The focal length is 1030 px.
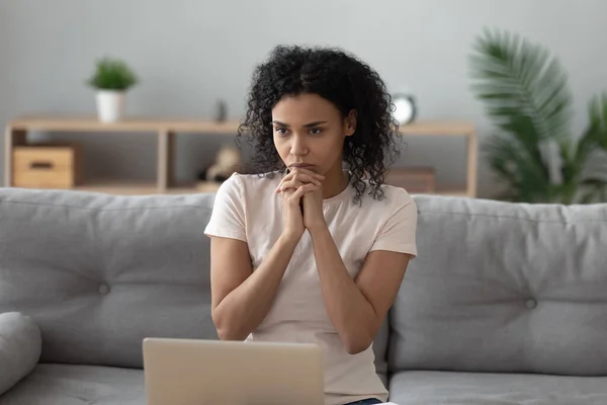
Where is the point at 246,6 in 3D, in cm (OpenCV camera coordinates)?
(-24, -83, 438)

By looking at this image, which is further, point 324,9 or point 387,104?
point 324,9

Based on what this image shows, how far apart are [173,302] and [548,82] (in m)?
2.34

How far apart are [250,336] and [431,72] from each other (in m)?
2.64

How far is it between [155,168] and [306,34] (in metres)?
0.88

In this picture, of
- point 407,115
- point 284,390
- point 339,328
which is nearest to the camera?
point 284,390

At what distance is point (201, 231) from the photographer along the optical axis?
237cm

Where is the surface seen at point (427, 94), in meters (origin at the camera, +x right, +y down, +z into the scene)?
(0.53, -0.46, 4.42)

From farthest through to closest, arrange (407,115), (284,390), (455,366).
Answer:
(407,115)
(455,366)
(284,390)

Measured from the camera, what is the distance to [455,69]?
4.38 meters

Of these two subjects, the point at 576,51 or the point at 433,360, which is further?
the point at 576,51

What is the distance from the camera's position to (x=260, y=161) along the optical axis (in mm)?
2096

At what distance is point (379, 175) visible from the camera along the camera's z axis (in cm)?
202

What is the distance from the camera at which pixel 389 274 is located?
75.5 inches

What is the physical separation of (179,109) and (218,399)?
299 centimetres

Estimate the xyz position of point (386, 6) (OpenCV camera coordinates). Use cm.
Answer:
(35, -83, 435)

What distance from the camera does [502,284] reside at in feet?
7.77

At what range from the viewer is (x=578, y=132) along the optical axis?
4434mm

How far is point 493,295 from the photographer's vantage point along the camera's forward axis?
2.36m

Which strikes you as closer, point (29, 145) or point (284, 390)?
point (284, 390)

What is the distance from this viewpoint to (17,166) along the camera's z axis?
4.14 m

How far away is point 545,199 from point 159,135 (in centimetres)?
160

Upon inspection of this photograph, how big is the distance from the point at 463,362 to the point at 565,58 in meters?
2.34
